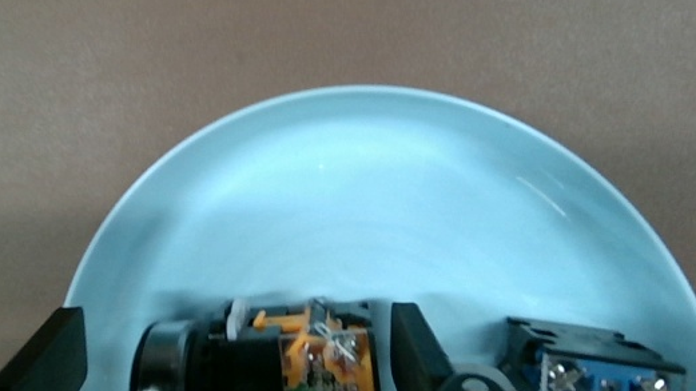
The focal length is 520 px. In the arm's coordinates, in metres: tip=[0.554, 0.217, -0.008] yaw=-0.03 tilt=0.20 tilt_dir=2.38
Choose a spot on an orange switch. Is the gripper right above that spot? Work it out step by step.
Orange switch: at (274, 382)
Where the gripper would land: (241, 316)
Gap right in the picture ~ 0.014 m
Gap up in the picture ~ -0.009 m
Picture right, in the arm's axes = (cos(yaw), sin(yaw)) = (cos(-0.03), sin(-0.03)) = (1.000, -0.030)
Picture up, in the arm's axes = (-sin(yaw), cos(yaw)) = (0.030, 1.000)
Move = gap right * picture right + gap up * picture up = 0.014 * (1.000, -0.030) + (-0.009) * (0.030, 1.000) = (0.014, -0.009) m
New position = tip + move = (0.554, 0.217) + (0.014, -0.009) = (0.568, 0.208) m
Distance to move = sqrt(0.014**2 + (-0.009)**2) = 0.017 m
Lined up (within 0.02 m)? 0.017 < 0.02, so yes
